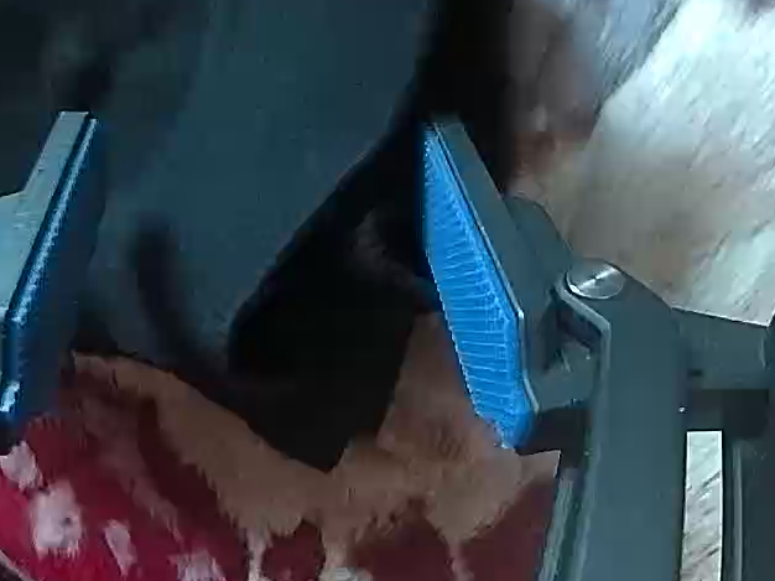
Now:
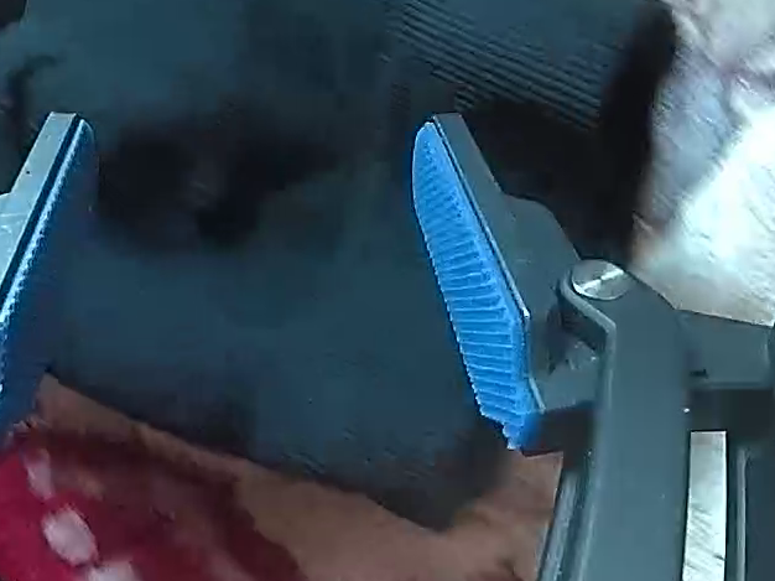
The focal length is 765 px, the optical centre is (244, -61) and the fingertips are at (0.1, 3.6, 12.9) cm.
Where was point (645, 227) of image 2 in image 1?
[565, 129]
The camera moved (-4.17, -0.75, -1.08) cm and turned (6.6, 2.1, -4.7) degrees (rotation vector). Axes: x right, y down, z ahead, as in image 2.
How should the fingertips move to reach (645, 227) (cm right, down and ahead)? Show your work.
Same point in image 1: (565, 129)
Lens distortion: too large to triangulate
Estimated depth ≈ 17.3 cm
Right of the camera ≈ 10.7 cm
Down from the camera ≈ 7.7 cm
Offset = (right, down, depth) − fingertips = (10.7, 7.7, 17.3) − (0.1, 3.6, 12.9) = (10.6, 4.1, 4.4) cm
If I closed now, would that point be between the fingertips? no
